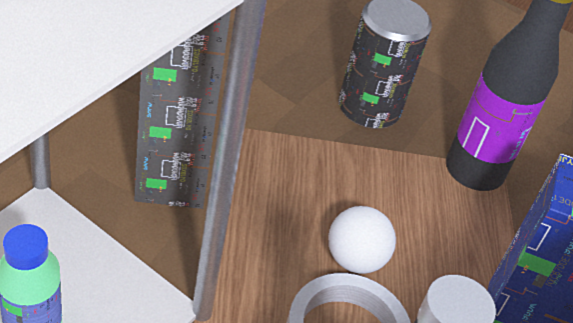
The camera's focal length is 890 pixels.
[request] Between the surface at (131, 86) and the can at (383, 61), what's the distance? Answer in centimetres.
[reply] Around 25.4 cm.
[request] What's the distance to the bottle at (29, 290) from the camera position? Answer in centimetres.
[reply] Around 60.7 cm.
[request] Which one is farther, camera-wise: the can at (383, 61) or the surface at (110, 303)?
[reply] The can at (383, 61).
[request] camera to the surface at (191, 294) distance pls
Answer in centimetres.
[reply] Around 73.0 cm.
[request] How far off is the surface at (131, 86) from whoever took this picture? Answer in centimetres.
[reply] Around 88.4 cm.
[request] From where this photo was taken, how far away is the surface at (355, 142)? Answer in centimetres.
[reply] Around 88.0 cm.
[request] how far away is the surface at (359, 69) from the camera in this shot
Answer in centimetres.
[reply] Around 85.0 cm.
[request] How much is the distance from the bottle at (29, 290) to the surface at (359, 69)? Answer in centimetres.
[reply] Around 39.0 cm.
